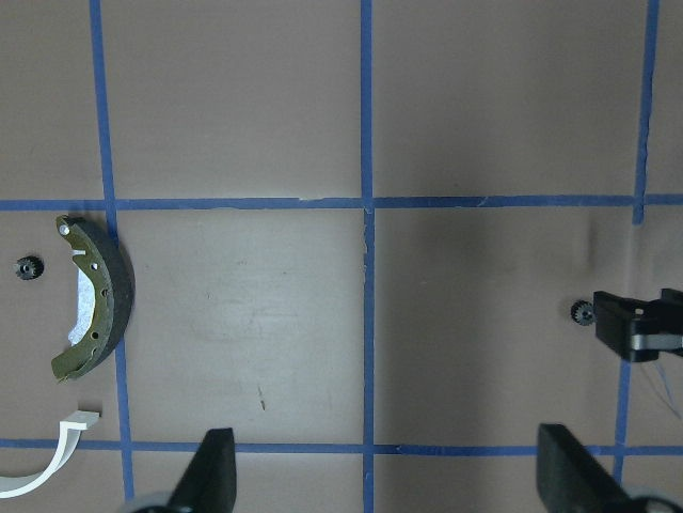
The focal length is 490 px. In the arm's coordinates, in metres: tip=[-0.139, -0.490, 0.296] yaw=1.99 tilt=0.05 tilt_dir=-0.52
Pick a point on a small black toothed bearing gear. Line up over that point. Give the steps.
Small black toothed bearing gear: at (29, 267)
Going straight down, the gripper lands at: (371, 276)
Error right in the picture ≈ -0.317 m
Error up in the picture ≈ 0.010 m
Picture right, in the arm's axes = (cos(yaw), sin(yaw)) = (cos(1.99), sin(1.99)) = (-0.407, 0.913)
Picture up, in the arm's axes = (-sin(yaw), cos(yaw)) = (-0.913, -0.407)
Move = error right × picture right + error up × picture up = -0.317 × (-0.407, 0.913) + 0.010 × (-0.913, -0.407) = (0.120, -0.293) m
New position = tip + move = (-0.139, -0.490) + (0.120, -0.293) = (-0.019, -0.783) m
Distance to move = √(0.120² + (-0.293)²) = 0.317 m
Already lined up (within 0.02 m)? 0.317 ≥ 0.02, so no
